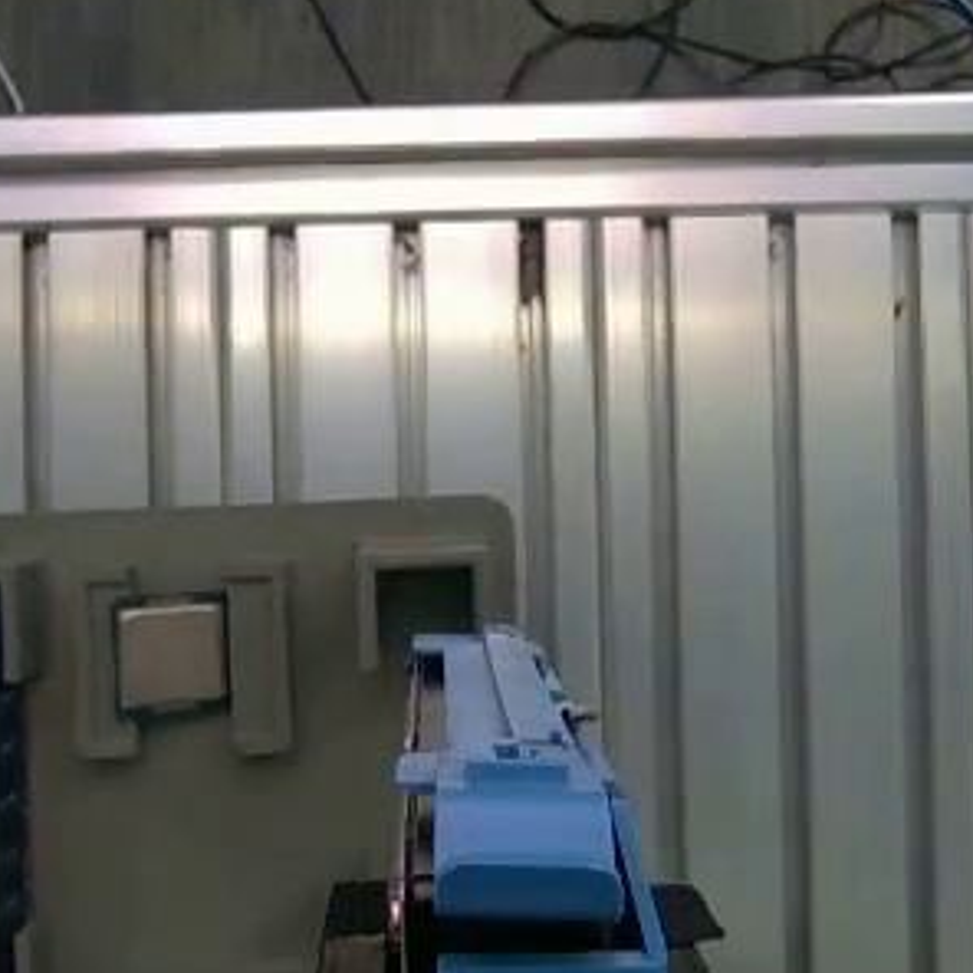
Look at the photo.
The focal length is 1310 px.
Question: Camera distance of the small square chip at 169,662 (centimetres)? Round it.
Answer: The depth is 40 cm.

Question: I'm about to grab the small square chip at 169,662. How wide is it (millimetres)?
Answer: It measures about 33 mm.

